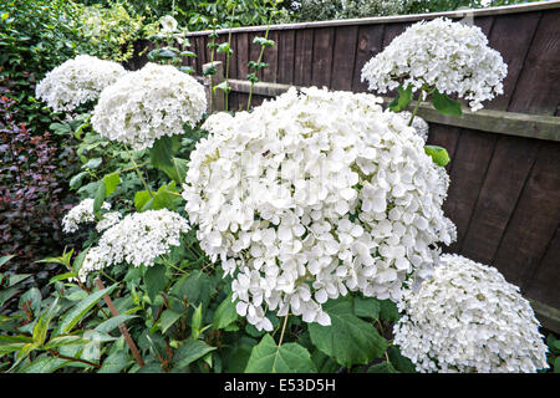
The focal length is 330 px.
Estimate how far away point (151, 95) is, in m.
0.496
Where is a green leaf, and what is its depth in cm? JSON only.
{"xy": [347, 335], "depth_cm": 37.9}
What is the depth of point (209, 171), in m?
0.359
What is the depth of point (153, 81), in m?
0.501
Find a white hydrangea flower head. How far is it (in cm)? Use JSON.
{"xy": [315, 202], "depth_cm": 31.5}
